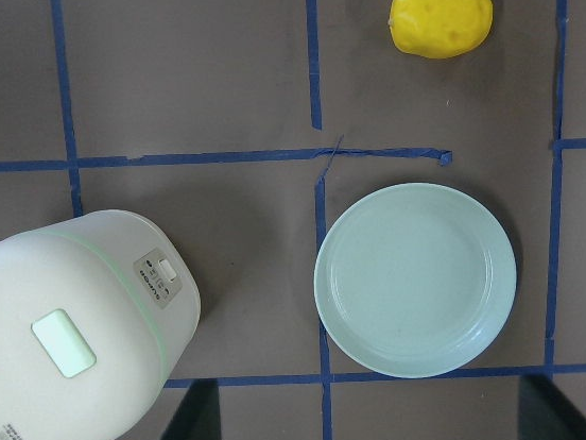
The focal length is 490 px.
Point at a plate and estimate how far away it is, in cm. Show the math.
Pixel: (415, 278)
Edges: (314, 280), (515, 280)
Span in pixels = 515 - 314 = 201 px
Real span ~ 19.9 cm
Distance from the camera = focal length * real span / span in pixels = 490 * 19.9 / 201 = 48.5 cm
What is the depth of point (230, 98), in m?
0.48
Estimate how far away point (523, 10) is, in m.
0.47
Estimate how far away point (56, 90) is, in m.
0.48
